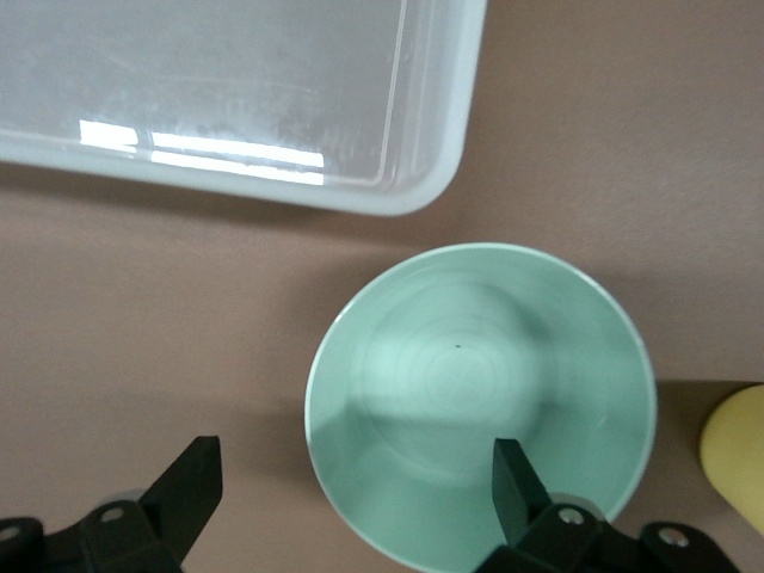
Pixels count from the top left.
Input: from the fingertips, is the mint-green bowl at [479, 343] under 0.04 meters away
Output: no
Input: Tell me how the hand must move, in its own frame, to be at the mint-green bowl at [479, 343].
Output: 0.051 meters to the right; 0.037 meters up; 0.040 meters forward
